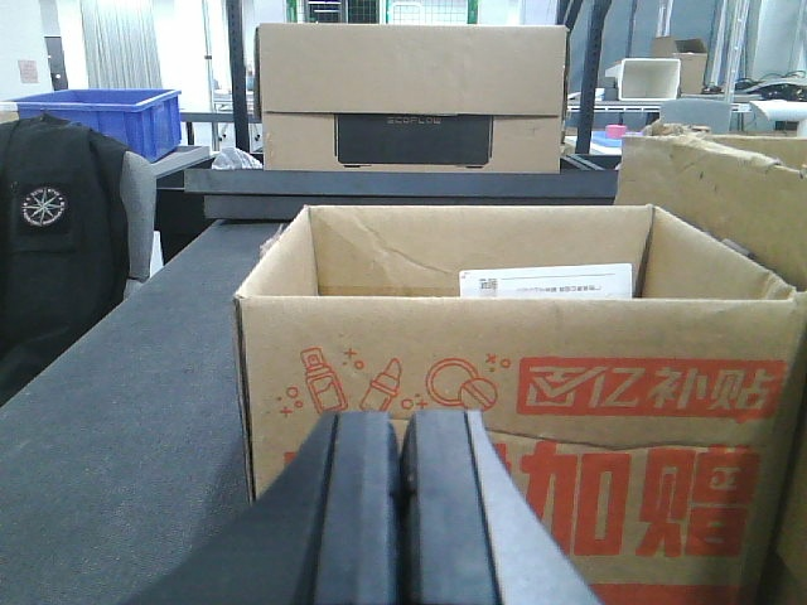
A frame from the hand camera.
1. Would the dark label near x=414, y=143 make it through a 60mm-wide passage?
no
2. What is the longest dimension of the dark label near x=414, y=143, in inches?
10.2in
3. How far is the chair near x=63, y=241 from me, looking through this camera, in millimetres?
984mm
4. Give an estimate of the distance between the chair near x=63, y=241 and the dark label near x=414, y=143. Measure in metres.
0.576m
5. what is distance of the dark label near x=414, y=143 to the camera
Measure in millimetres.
1027mm
